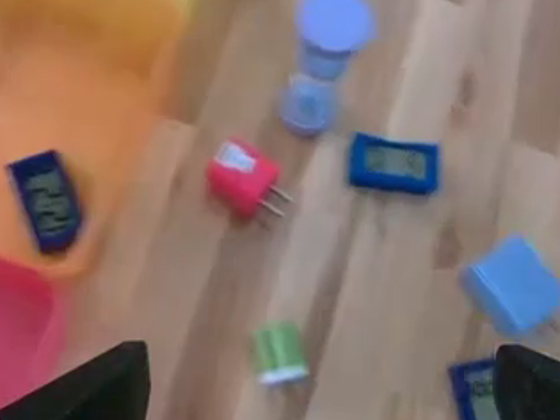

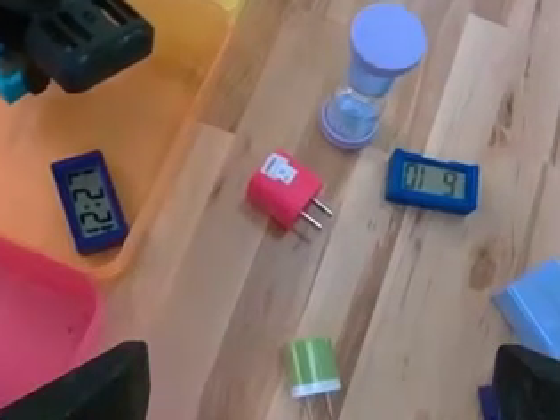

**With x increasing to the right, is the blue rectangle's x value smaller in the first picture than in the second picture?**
No

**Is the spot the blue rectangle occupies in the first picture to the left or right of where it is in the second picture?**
Right

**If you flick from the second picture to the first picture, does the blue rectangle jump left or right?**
Right

